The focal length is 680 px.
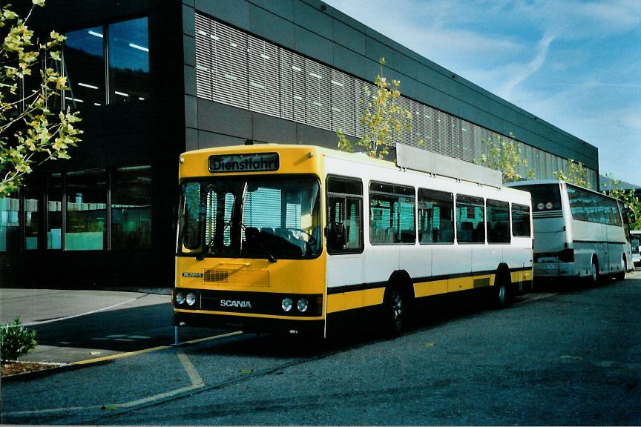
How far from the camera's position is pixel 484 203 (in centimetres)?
1504

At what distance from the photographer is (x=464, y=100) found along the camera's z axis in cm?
4059

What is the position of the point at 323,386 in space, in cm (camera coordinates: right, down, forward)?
(3, 181, 716)

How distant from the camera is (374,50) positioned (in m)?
30.1

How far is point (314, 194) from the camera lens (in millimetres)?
9070

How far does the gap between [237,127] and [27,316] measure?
905 centimetres

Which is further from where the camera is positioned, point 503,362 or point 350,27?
point 350,27

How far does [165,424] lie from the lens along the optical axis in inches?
226

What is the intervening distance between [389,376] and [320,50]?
2030cm

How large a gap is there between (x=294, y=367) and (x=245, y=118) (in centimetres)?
1460

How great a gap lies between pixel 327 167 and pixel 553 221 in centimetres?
1365

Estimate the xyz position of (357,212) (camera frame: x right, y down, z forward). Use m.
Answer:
(0.55, -0.02, 10.05)

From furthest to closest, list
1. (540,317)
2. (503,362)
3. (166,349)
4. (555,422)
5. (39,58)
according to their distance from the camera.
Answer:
(39,58) > (540,317) > (166,349) > (503,362) > (555,422)

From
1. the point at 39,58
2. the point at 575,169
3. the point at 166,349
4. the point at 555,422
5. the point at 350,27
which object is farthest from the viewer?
the point at 575,169

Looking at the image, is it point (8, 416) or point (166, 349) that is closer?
point (8, 416)

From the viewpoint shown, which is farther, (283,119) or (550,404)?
(283,119)

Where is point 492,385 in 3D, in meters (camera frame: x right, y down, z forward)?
(1.80, 1.80, 7.16)

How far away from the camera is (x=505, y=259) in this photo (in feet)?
53.5

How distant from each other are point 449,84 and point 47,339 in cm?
3089

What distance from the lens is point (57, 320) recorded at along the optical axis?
565 inches

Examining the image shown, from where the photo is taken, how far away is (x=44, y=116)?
903 cm

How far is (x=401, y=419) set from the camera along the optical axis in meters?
5.76

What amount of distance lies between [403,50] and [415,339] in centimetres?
2428
